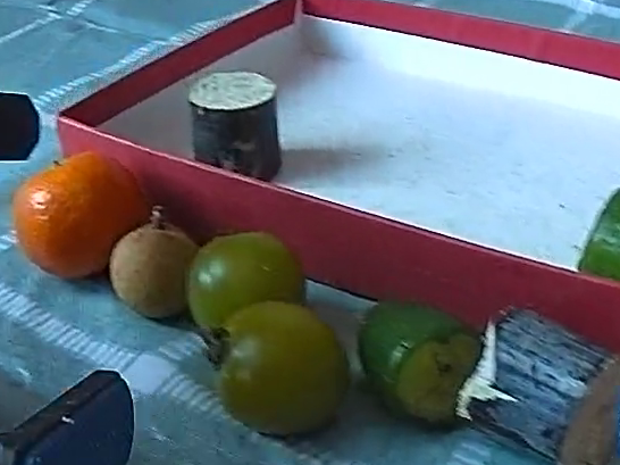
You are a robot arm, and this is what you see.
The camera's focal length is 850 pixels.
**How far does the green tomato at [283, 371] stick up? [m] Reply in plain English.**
It's 0.029 metres tall.

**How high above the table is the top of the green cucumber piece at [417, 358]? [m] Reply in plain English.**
It reaches 0.026 metres.

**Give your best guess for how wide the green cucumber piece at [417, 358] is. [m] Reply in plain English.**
It measures about 0.030 metres.

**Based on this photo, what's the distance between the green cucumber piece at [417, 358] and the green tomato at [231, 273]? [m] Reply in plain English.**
0.057 metres

